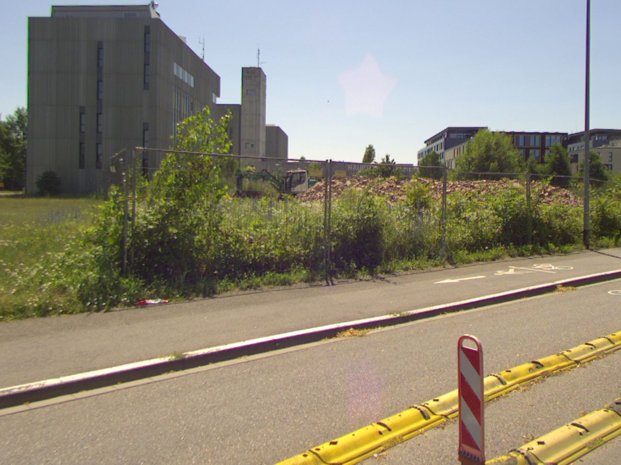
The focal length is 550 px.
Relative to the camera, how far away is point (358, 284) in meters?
8.73

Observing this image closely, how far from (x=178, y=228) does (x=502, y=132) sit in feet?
197

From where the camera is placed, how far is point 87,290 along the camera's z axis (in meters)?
6.93

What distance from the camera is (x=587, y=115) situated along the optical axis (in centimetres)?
1498

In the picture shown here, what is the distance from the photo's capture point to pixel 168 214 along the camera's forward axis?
8537mm

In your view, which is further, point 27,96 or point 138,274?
point 27,96

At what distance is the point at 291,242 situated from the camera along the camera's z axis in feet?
30.7

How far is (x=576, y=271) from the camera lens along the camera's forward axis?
34.9 feet

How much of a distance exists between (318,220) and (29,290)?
4738mm

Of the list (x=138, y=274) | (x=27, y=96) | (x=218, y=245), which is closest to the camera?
(x=138, y=274)

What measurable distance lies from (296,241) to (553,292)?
4.30 meters

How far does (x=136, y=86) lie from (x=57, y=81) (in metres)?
10.8

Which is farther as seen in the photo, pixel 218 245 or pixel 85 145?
pixel 85 145

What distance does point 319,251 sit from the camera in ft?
31.2

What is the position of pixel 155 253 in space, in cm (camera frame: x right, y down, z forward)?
(-221, 27, 795)

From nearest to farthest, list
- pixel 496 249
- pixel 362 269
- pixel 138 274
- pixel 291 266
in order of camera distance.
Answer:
pixel 138 274 → pixel 291 266 → pixel 362 269 → pixel 496 249

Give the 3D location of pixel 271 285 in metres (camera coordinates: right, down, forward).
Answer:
(-0.59, 0.76, 8.35)

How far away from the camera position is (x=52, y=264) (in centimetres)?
725

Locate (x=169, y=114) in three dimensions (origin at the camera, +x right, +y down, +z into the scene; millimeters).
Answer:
(-20266, -16393, 78932)

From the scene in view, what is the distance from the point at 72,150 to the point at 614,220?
234ft

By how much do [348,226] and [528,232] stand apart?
20.1 feet

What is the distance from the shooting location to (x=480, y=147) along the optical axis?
205 ft

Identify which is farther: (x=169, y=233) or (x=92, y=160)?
(x=92, y=160)
